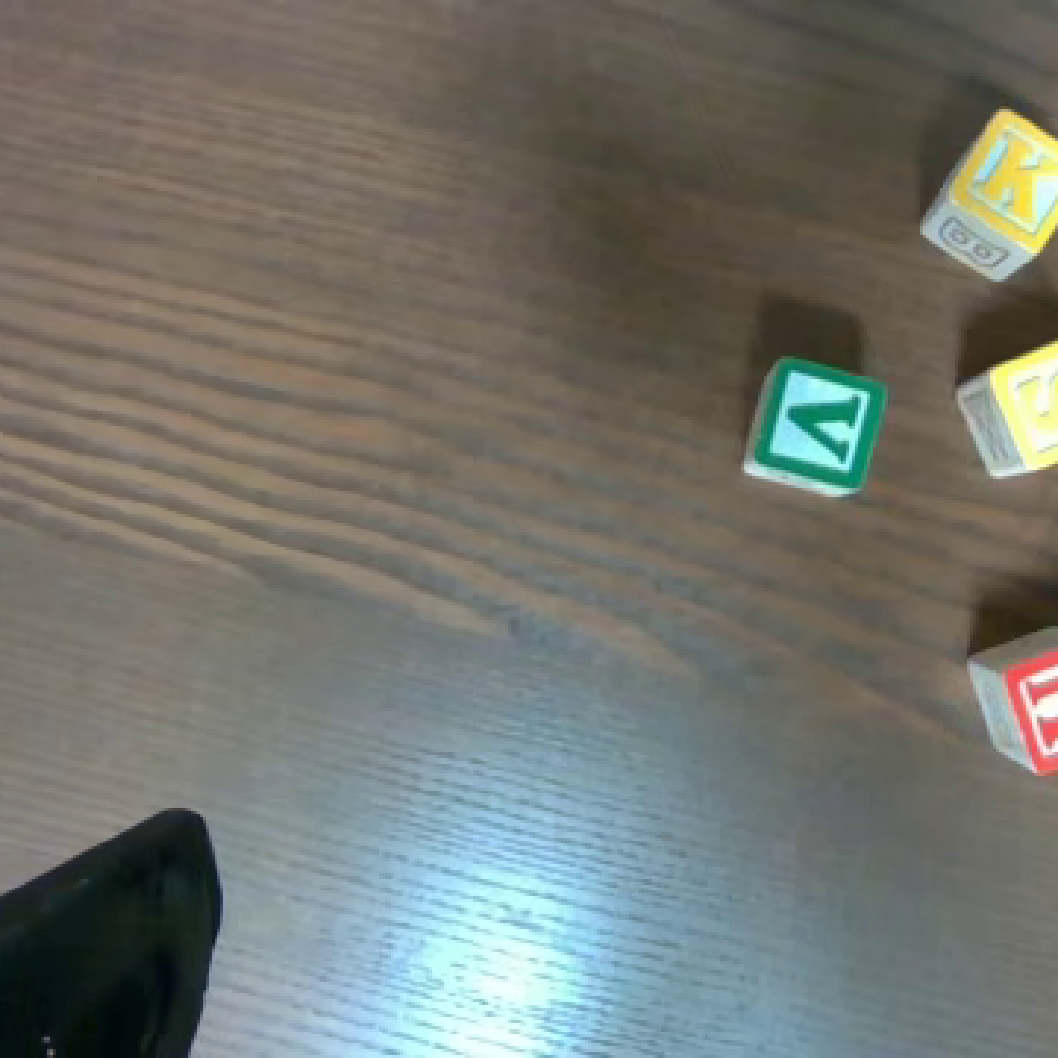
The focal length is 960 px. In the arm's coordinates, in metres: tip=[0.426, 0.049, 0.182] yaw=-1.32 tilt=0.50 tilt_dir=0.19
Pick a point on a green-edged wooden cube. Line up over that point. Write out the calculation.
Green-edged wooden cube: pixel (821, 401)
Spot straight below the gripper: (641, 674)
Offset right in the image ≈ 0.047 m
Offset up in the image ≈ 0.077 m
Image right, in the arm's axes = (cos(yaw), sin(yaw)) = (cos(-1.32), sin(-1.32)) = (0.248, -0.969)
Image up, in the arm's axes = (-sin(yaw), cos(yaw)) = (0.969, 0.248)
Move = offset right · image right + offset up · image up = 0.047 · (0.248, -0.969) + 0.077 · (0.969, 0.248) = (0.086, -0.026) m
Target = tip + move = (0.426, 0.049) + (0.086, -0.026) = (0.512, 0.023) m
Length of the move = √(0.086² + (-0.026)²) = 0.090 m
Lined up before the move (within 0.02 m)? 0.090 ≥ 0.02, so no
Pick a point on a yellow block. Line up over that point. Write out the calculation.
Yellow block: pixel (1024, 174)
Spot straight below the gripper: (641, 674)
Offset right in the image ≈ 0.103 m
Offset up in the image ≈ 0.140 m
Image right, in the arm's axes = (cos(yaw), sin(yaw)) = (cos(-1.32), sin(-1.32)) = (0.248, -0.969)
Image up, in the arm's axes = (-sin(yaw), cos(yaw)) = (0.969, 0.248)
Move = offset right · image right + offset up · image up = 0.103 · (0.248, -0.969) + 0.140 · (0.969, 0.248) = (0.161, -0.065) m
Target = tip + move = (0.426, 0.049) + (0.161, -0.065) = (0.587, -0.016) m
Length of the move = √(0.161² + (-0.065)²) = 0.174 m
Lined up before the move (within 0.02 m)? 0.174 ≥ 0.02, so no
